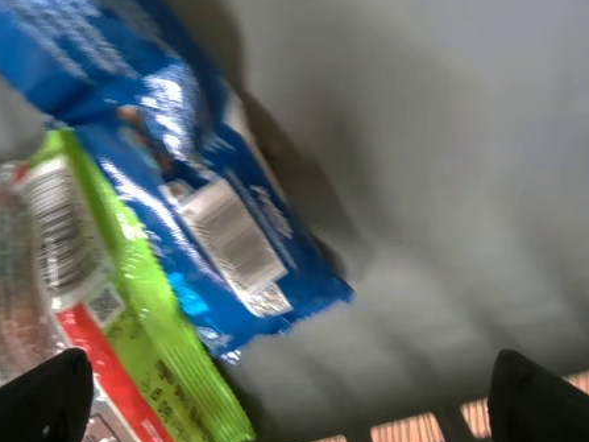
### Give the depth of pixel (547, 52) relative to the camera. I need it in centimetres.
14.2cm.

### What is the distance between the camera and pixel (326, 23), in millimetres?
137mm.

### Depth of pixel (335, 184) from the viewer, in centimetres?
15.5cm.

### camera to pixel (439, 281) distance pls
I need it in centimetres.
16.8cm.

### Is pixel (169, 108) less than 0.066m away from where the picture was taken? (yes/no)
No.

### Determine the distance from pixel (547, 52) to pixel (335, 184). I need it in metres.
0.082m.

